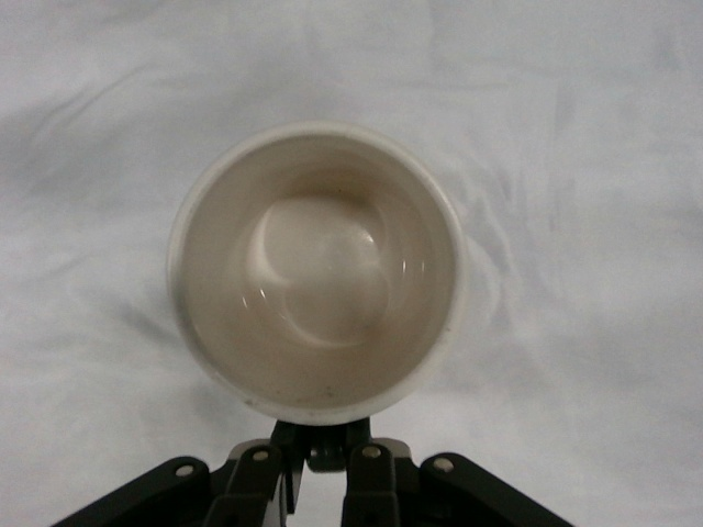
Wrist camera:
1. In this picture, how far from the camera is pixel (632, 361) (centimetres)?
Approximately 24.2 centimetres
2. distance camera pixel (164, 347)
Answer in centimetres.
Approximately 28.4 centimetres
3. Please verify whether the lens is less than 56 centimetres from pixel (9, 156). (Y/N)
Y
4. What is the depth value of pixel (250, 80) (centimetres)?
Approximately 26.1 centimetres
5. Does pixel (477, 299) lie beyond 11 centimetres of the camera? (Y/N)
Y
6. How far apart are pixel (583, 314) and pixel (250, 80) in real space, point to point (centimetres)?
Approximately 24.3 centimetres
